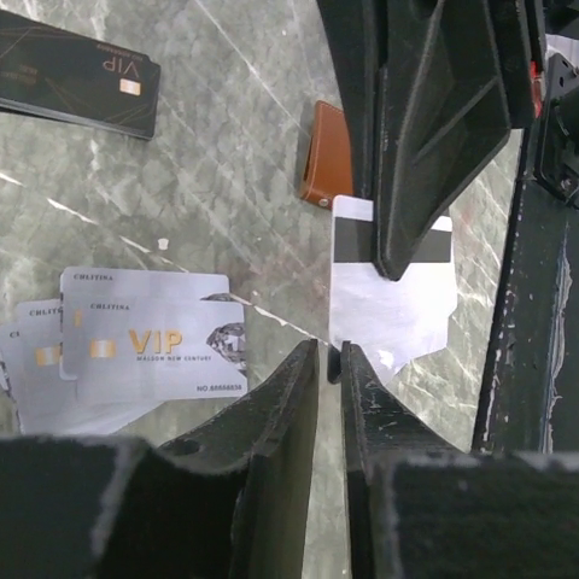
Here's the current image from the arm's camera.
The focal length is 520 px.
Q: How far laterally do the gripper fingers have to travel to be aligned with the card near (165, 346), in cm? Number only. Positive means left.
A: 9.2
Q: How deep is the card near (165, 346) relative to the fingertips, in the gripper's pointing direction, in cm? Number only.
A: 6.9
